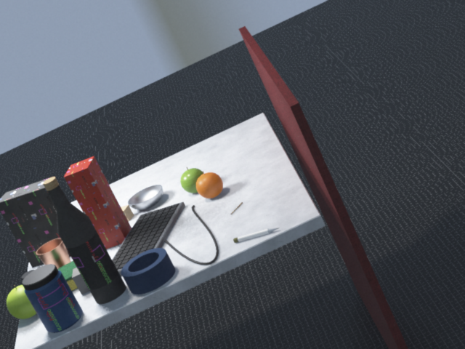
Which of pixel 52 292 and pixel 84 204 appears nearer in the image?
pixel 52 292

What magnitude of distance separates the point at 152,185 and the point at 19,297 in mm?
633

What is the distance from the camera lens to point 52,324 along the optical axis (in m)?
2.34

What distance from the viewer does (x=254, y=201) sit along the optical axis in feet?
8.35

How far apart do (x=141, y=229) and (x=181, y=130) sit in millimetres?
3104

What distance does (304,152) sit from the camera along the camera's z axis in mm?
2558

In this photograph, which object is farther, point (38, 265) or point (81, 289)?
point (38, 265)

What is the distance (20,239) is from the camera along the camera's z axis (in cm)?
276.3

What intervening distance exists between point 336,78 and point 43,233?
2.91m

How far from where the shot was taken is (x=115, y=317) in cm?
233.6

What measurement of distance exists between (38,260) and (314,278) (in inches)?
43.53

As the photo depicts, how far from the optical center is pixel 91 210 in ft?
8.68

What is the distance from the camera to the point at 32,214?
8.914ft

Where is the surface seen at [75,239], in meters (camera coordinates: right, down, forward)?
(-0.339, 0.141, 2.329)

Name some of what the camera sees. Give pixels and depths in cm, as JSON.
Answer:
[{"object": "jar", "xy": [51, 298], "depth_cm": 232.0}, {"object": "bowl", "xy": [146, 198], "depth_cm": 287.2}]

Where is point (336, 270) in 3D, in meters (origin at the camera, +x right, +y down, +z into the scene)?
(0.341, 0.317, 3.541)

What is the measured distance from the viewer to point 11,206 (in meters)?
2.72

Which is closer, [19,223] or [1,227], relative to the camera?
[19,223]
